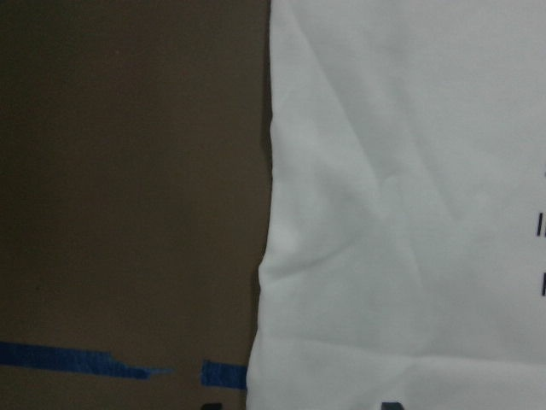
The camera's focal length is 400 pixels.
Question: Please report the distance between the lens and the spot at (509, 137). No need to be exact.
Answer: 15 cm

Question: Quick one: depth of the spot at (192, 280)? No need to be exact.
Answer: 16 cm

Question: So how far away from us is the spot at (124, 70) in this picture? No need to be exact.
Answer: 15 cm

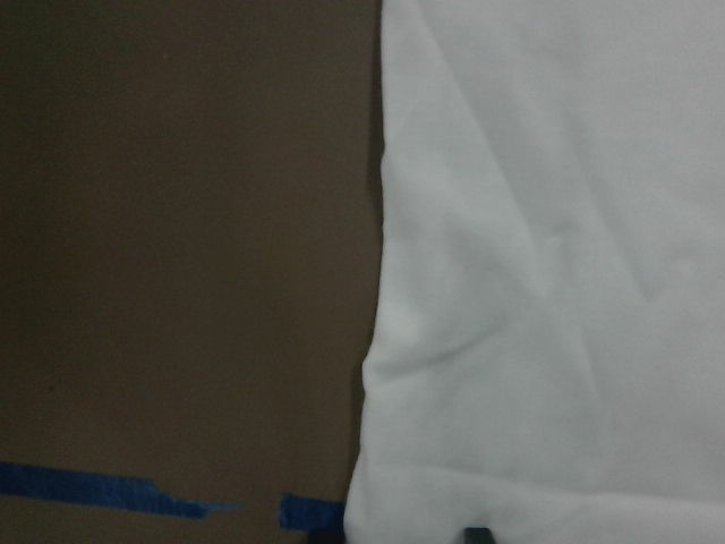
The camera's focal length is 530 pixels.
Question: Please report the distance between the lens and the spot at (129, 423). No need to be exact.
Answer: 15 cm

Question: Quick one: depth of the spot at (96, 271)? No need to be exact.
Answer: 15 cm

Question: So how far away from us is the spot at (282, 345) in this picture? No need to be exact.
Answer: 15 cm

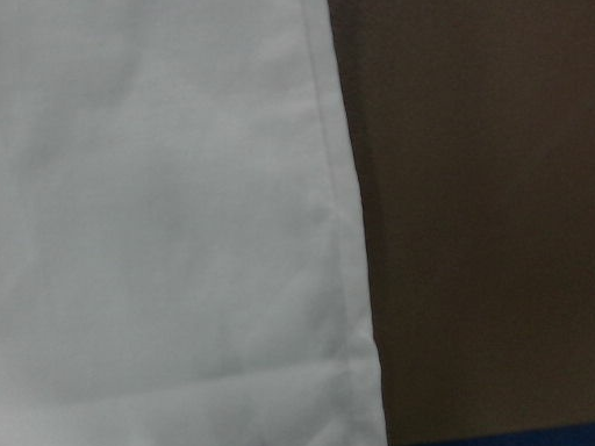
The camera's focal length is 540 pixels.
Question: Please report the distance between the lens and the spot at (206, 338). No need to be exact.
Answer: 15 cm

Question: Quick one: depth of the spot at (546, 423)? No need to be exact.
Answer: 16 cm

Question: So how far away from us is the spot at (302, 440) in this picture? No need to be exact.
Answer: 15 cm

